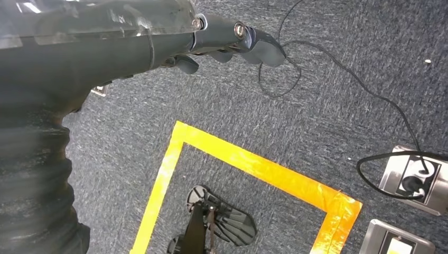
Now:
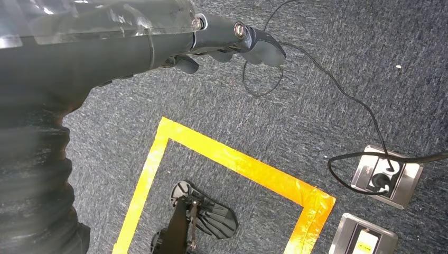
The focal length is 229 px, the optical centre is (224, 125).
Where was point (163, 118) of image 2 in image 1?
[178, 122]
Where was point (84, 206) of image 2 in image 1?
[100, 212]
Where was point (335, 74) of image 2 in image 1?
[357, 71]
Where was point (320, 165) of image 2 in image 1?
[343, 168]
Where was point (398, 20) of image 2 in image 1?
[425, 12]
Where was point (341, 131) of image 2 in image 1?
[366, 131]
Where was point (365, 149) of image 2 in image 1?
[393, 150]
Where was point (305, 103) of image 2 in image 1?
[325, 103]
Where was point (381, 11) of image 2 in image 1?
[406, 3]
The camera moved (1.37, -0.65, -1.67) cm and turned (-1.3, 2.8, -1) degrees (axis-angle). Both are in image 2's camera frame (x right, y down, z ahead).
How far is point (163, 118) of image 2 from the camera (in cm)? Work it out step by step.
In image 1: (178, 122)
Lens distortion: small
Corrected for the turn = (178, 122) rotated by (1.3, -2.8, 1) degrees = (166, 116)
Disparity in x = 166 - 163 = 3 px, too small to triangulate
Depth ~ 76.9 cm
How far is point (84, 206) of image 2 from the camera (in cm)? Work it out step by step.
In image 1: (100, 212)
Lens distortion: small
Corrected for the turn = (100, 212) rotated by (1.3, -2.8, 1) degrees = (85, 206)
Disparity in x = 85 - 84 = 1 px, too small to triangulate
Depth ~ 89.8 cm
